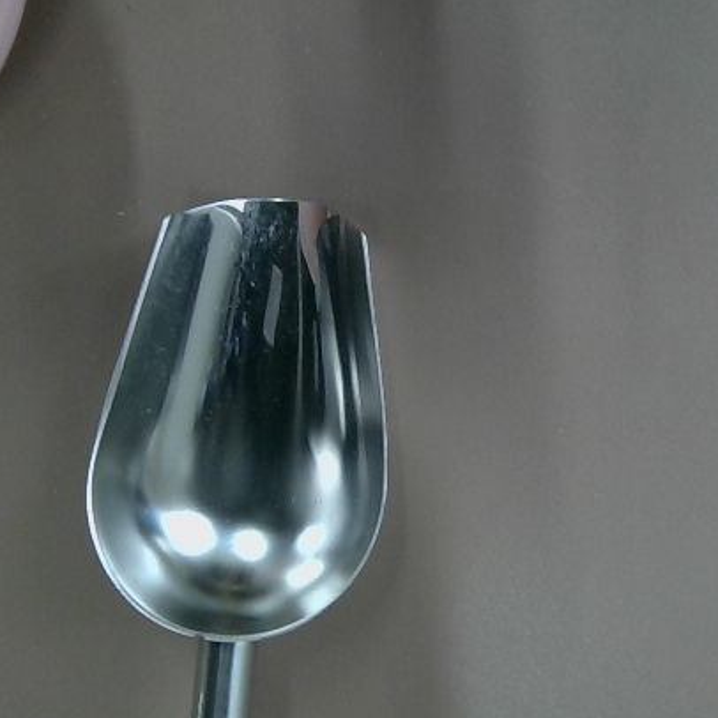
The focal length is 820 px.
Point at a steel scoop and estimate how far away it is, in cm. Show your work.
Pixel: (237, 478)
Endpoints: (87, 509), (381, 509)
Span in pixels = 381 - 87 = 294 px
Actual span ≈ 9.5 cm
Depth = focal length * actual span / span in pixels = 820 * 9.5 / 294 = 26.5 cm
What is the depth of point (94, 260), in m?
0.30
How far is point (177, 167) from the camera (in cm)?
29.5
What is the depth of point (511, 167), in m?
0.28
